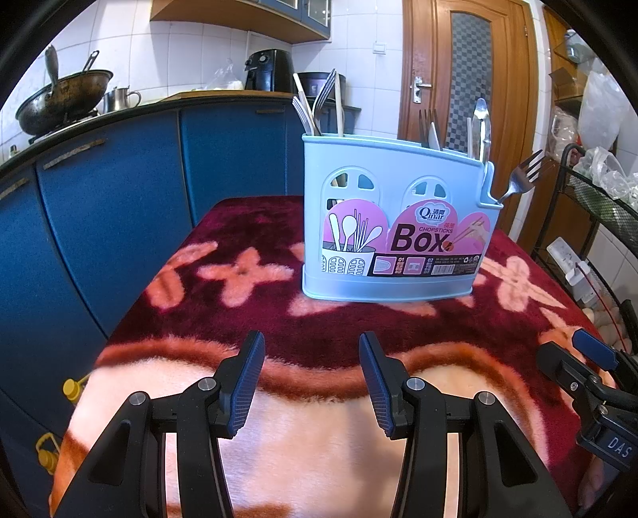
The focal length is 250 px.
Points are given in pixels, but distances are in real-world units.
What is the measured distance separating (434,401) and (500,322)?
0.624ft

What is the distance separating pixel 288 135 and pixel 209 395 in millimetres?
1000

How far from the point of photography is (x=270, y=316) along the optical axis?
20.1 cm

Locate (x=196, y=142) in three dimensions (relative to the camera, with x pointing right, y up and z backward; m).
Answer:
(-0.315, 0.348, -0.539)

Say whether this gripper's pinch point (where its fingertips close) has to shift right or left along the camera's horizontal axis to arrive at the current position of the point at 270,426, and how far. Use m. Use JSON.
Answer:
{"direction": "left", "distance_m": 0.025}

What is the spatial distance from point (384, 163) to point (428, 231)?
6.7 cm

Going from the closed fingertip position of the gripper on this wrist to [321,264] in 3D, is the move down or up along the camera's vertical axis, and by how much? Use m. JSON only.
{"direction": "up", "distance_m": 0.042}

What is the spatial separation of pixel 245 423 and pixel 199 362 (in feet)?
0.186

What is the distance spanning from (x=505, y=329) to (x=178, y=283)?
33.6 centimetres

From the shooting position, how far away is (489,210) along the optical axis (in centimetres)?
17.7

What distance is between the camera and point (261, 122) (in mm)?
715

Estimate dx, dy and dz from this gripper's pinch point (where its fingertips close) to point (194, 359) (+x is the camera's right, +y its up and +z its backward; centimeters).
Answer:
(-8.4, -2.6, -2.1)

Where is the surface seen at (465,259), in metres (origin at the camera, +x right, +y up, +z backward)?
(0.145, 0.013, -0.205)

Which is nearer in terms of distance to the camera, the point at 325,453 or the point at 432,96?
the point at 325,453

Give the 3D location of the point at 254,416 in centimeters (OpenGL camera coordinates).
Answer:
(-3.5, -8.4, -12.4)

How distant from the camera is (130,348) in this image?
0.149m

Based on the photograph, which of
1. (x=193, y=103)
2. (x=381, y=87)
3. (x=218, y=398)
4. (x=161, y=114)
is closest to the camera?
(x=218, y=398)

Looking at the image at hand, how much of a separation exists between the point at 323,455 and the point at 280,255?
218 millimetres

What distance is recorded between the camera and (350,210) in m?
0.176

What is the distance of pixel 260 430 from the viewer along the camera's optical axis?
4.61 inches

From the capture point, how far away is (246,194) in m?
0.799

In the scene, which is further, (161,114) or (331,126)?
(331,126)

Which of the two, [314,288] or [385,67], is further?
[385,67]

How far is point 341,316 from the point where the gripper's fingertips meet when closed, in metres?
0.076

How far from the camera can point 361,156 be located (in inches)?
6.05

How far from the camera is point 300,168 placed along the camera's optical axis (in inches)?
40.69

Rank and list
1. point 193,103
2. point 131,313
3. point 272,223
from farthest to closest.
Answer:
point 193,103, point 272,223, point 131,313
